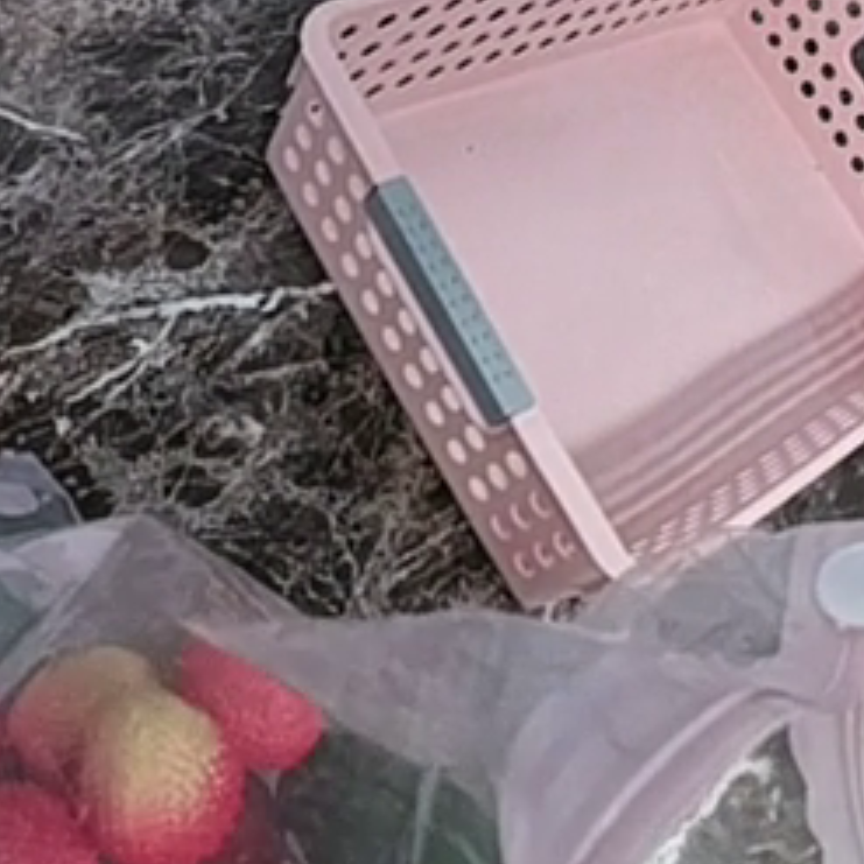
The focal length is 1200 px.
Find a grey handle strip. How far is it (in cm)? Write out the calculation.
Pixel: (400, 218)
Edge pixels: (382, 185), (514, 416)
Span in pixels = √((514 - 382)² + (416 - 185)²) = 266 px
Actual span ≈ 7.9 cm
Distance from the camera = focal length · actual span / span in pixels = 1200 · 7.9 / 266 = 35.6 cm
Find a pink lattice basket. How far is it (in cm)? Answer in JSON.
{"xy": [652, 260], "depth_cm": 50.1}
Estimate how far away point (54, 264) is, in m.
0.385
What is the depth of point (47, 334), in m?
0.375
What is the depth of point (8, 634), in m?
0.265
